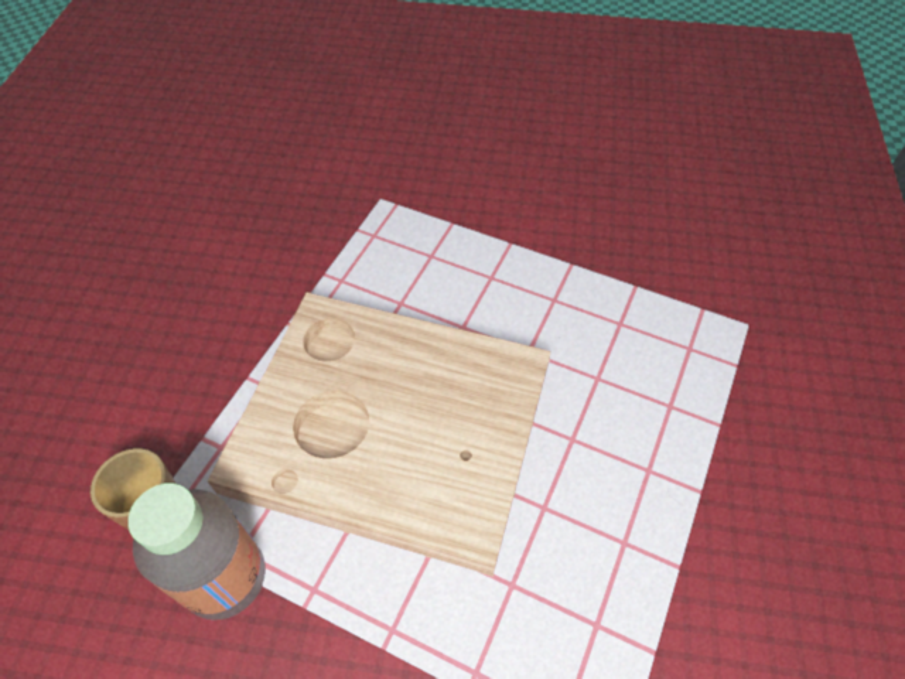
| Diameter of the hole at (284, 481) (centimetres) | 1.6 |
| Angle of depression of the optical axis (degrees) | 56 |
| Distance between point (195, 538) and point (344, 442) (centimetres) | 13.4 |
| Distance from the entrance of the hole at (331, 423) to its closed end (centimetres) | 1.7 |
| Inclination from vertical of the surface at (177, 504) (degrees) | 90 |
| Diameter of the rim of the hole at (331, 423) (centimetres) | 4.9 |
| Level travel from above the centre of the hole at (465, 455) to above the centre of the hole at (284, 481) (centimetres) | 11.1 |
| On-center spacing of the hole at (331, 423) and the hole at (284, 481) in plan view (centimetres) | 4.6 |
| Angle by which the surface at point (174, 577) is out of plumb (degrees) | 31 |
